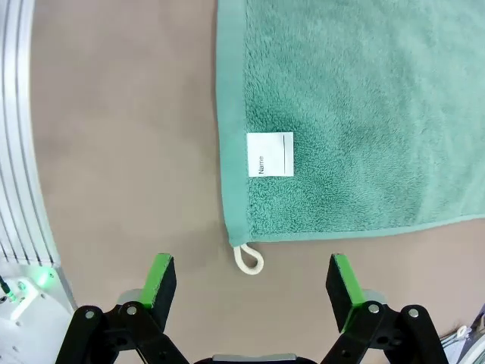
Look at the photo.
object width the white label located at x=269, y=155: 3.2 centimeters.
